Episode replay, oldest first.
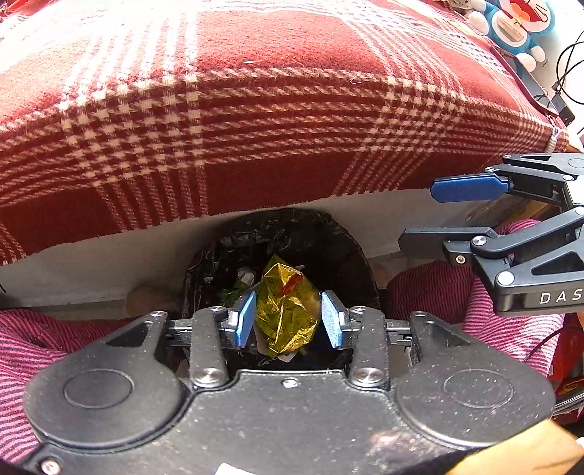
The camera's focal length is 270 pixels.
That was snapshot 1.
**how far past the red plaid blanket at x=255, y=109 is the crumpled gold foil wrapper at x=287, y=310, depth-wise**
268 mm

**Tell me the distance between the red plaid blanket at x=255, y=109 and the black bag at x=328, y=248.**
307 mm

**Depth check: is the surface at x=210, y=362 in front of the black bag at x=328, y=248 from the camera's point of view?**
yes

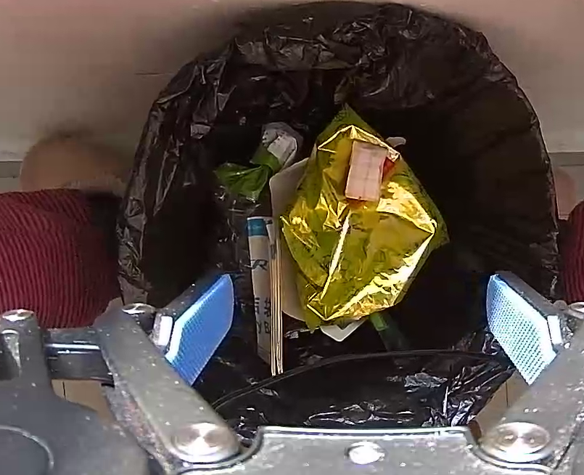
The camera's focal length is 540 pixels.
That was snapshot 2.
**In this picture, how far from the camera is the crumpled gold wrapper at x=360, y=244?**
397 mm

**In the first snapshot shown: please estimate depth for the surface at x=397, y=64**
159 mm

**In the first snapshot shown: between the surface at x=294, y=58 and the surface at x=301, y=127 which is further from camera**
the surface at x=301, y=127

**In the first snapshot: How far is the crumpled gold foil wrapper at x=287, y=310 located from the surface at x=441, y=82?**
369 mm

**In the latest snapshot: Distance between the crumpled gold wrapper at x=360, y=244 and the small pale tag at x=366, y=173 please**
53 mm

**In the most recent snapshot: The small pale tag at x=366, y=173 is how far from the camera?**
394 mm

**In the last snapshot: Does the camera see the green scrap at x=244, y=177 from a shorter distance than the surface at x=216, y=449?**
no

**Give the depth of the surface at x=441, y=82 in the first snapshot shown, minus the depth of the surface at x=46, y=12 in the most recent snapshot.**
-112 mm

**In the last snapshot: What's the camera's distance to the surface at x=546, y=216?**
350 mm

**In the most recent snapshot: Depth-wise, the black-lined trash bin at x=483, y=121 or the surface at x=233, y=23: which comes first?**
the surface at x=233, y=23

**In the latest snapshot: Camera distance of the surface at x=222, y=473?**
59 mm

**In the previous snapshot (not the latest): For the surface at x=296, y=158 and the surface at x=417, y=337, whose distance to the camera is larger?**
the surface at x=296, y=158

